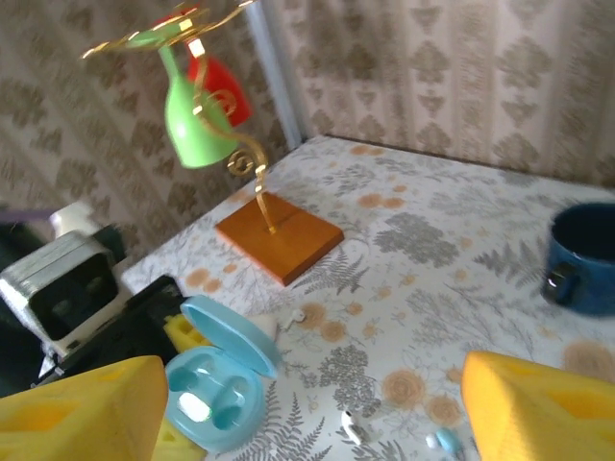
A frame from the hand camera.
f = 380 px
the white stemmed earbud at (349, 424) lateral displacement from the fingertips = Right: 1.5 inches.
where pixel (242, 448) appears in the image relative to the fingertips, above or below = Below.
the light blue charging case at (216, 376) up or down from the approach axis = Down.
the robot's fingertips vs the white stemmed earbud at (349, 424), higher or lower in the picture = Higher.
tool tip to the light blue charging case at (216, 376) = 4.3 inches.
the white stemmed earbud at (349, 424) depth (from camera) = 13.9 inches.
